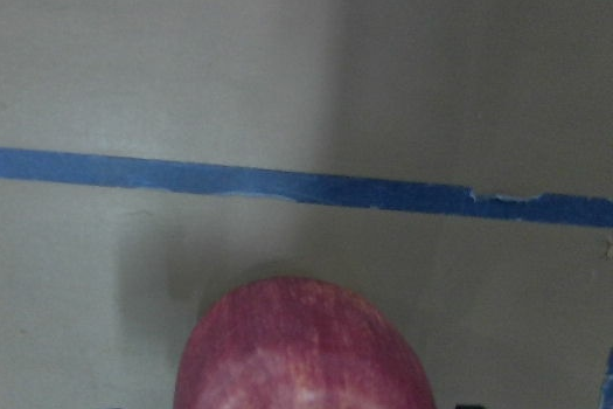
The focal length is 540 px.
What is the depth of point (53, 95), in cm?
16.9
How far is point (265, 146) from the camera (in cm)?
17.3
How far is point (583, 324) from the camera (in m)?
0.186
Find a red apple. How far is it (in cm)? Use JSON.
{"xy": [305, 401], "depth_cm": 12.5}
